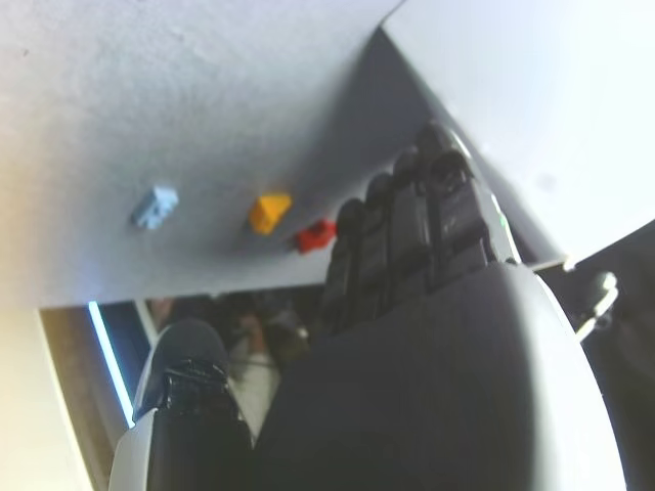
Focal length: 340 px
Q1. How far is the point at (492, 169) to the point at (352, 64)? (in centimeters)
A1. 11.6 cm

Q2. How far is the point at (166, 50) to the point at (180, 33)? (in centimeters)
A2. 1.1 cm

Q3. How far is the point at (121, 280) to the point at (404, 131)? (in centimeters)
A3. 29.8 cm

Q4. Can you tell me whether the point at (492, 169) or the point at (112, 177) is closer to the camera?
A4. the point at (492, 169)

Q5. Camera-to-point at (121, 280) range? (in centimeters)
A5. 31.0 cm

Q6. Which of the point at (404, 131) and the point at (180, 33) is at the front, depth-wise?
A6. the point at (180, 33)

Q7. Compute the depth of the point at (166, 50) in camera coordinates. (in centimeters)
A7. 15.2 cm

